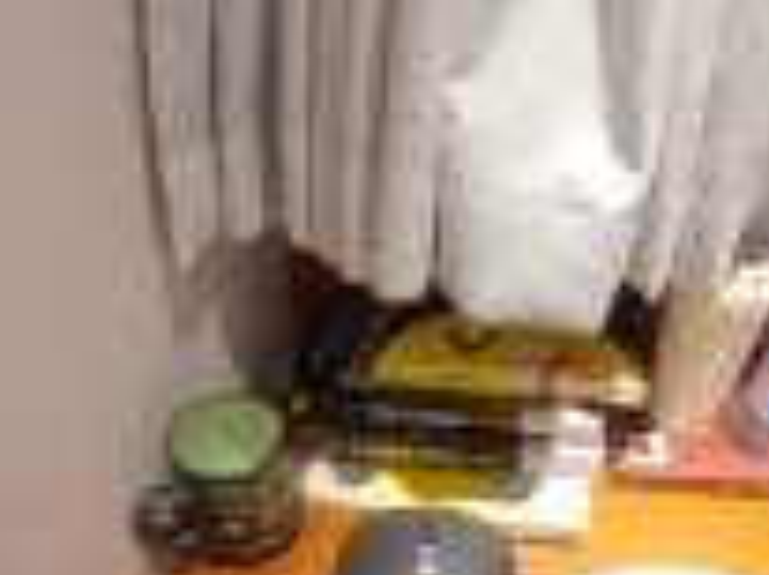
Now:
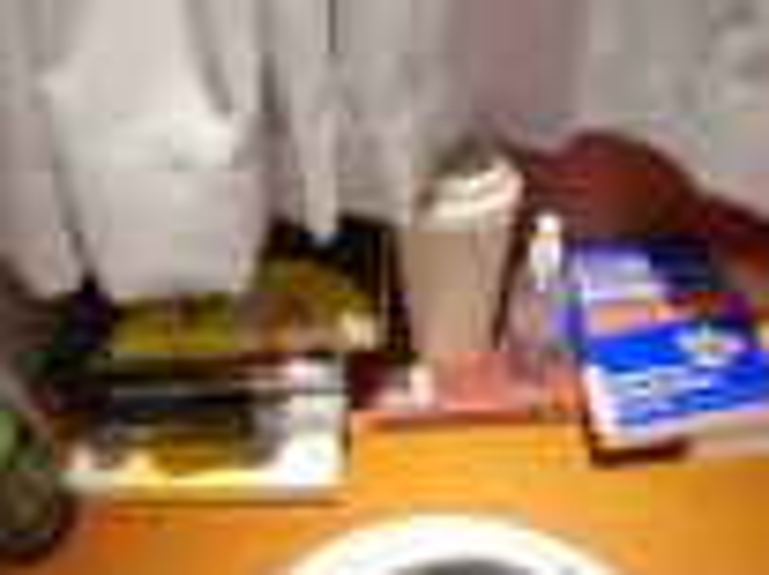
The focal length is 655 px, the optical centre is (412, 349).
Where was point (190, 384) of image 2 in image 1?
[457, 414]
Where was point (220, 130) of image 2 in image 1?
[623, 182]
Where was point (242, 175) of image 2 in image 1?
[633, 227]
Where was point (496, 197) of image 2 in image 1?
[766, 289]
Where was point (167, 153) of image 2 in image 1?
[568, 189]
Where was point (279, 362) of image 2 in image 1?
[550, 407]
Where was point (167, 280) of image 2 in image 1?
[532, 307]
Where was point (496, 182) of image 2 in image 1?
[768, 276]
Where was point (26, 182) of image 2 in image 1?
[408, 181]
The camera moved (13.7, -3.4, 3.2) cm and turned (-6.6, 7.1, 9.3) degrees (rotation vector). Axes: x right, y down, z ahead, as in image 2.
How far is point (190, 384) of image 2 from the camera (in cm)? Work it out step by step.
In image 1: (457, 414)
Lens distortion: too large to triangulate
Depth ≈ 45.3 cm
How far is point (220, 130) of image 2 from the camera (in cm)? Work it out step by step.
In image 1: (623, 182)
Lens distortion: too large to triangulate
Depth ≈ 27.8 cm
